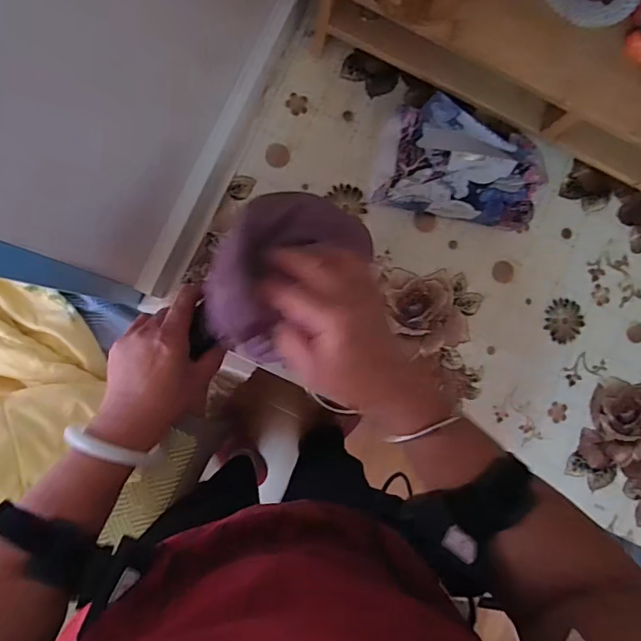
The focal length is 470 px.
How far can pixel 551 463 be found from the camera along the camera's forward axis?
549mm

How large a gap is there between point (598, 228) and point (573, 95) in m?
0.193

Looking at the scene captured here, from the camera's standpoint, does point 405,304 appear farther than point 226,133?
Yes

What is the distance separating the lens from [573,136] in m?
0.467

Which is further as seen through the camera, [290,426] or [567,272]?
[290,426]

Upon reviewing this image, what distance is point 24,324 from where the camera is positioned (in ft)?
2.049

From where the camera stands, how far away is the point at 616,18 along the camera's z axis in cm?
42.9

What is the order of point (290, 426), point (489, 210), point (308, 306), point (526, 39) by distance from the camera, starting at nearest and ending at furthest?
1. point (308, 306)
2. point (526, 39)
3. point (489, 210)
4. point (290, 426)

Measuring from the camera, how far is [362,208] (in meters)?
0.529

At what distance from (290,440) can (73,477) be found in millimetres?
944

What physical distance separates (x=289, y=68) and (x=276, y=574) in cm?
49.0

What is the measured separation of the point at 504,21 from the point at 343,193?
21.8 centimetres

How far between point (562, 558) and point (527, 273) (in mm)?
329

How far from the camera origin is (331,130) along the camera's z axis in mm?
526

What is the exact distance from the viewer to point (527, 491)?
0.332m

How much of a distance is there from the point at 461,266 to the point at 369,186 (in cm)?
13.8

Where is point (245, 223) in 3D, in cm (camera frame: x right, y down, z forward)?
(-5.4, -6.9, 33.9)

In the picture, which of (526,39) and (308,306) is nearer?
(308,306)

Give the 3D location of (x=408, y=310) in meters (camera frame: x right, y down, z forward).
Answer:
(0.098, -0.012, 0.530)

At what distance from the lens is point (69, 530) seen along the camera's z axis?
12.90 inches

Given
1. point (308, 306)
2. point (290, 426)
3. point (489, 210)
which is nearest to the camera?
point (308, 306)

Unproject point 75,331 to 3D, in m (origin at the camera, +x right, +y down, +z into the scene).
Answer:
(-0.331, 0.015, 0.639)

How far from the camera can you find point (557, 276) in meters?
0.553
